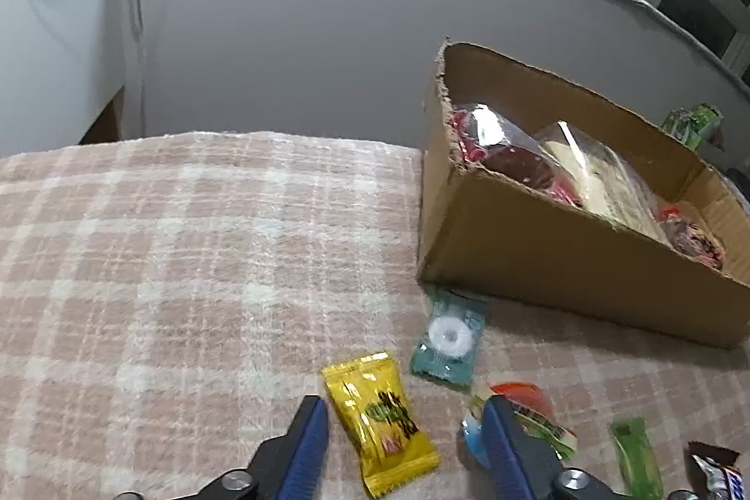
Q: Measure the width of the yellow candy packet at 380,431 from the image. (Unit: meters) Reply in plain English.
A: Somewhere near 0.022m.
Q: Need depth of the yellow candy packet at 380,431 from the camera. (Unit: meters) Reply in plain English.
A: I'd estimate 0.123m.
